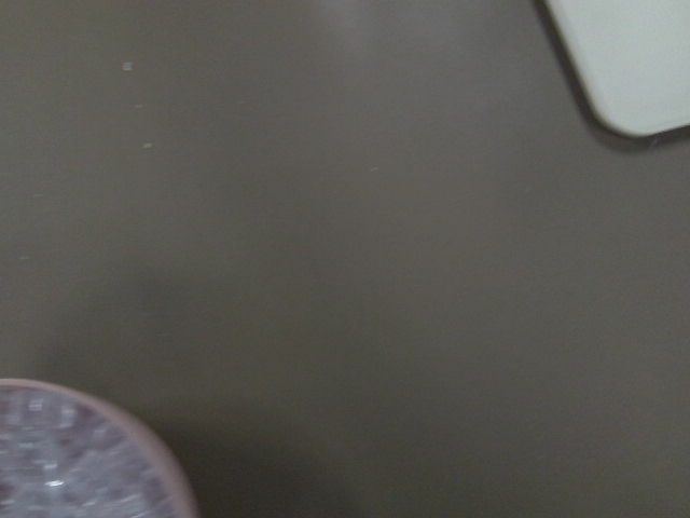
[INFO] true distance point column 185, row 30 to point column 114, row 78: 6.9 cm.
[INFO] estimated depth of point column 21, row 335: 36.5 cm.
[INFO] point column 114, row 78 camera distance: 40.1 cm.
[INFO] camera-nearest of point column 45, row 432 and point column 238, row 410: Point column 45, row 432.
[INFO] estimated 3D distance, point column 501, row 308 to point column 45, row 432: 30.3 cm.
